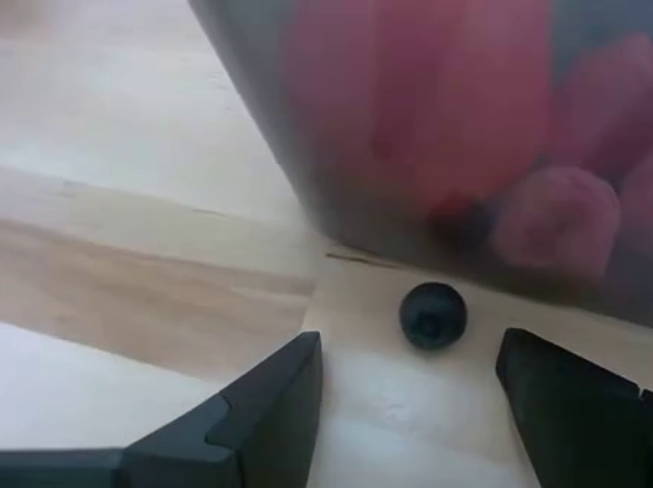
I'm wondering whether the small dark berry seen at [433, 314] is less wide than 1.4in.
Yes.
